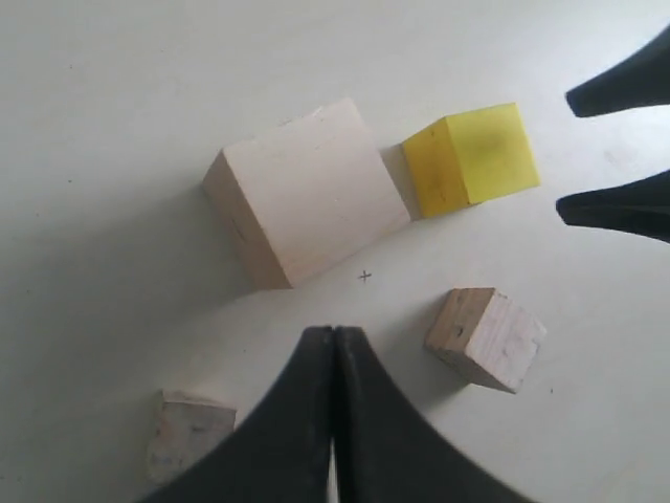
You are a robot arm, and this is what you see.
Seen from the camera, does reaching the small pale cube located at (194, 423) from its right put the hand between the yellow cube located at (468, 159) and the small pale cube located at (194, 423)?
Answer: Yes.
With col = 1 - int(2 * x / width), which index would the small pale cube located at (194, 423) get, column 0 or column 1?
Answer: Column 1.
